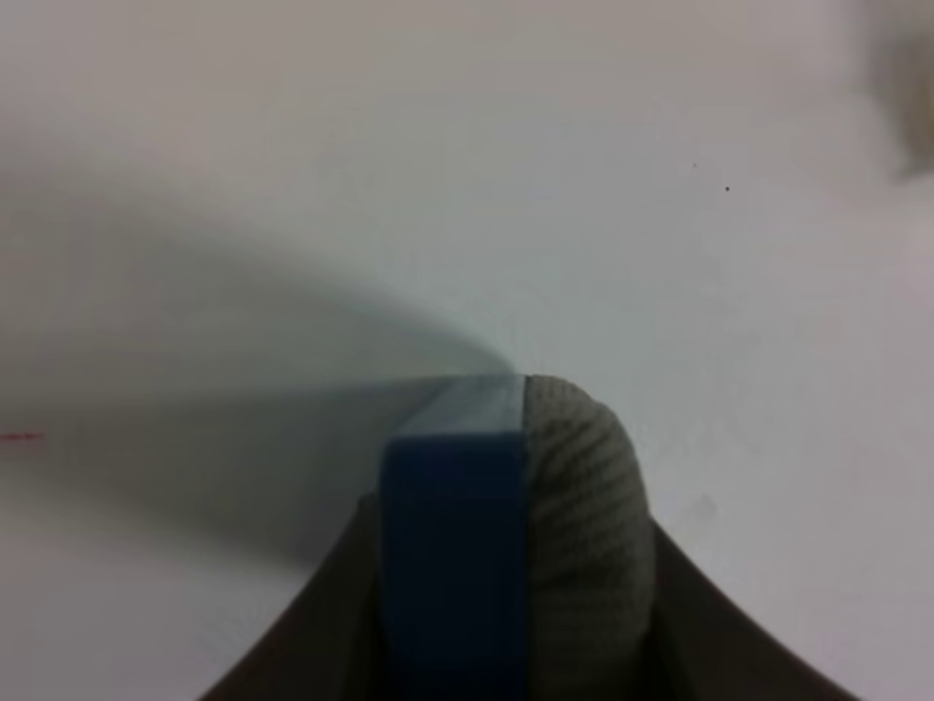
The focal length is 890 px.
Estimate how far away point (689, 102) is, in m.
0.200
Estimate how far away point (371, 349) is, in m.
0.174
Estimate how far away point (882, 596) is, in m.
0.238
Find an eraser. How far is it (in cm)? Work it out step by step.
Pixel: (511, 542)
Endpoints: (380, 538), (526, 538)
Apparent size = 526 - 380 = 146 px
Physical size ≈ 1.4 cm
Depth = focal length * physical size / apparent size = 890 * 1.4 / 146 = 8.5 cm
